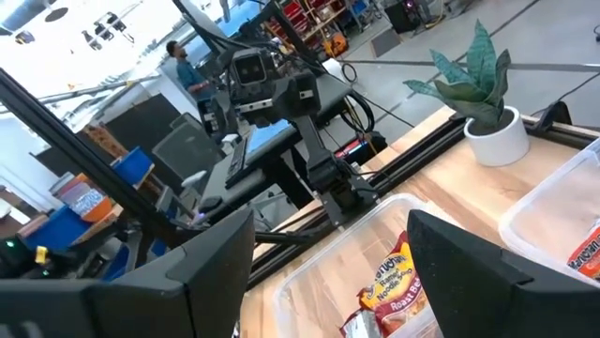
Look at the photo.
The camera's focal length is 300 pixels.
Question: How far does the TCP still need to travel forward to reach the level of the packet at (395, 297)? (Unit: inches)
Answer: 8.7 in

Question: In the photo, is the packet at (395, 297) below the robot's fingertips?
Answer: yes

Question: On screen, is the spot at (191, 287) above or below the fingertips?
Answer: below

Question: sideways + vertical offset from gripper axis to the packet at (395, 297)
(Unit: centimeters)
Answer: 10.8 cm to the right, 24.2 cm down

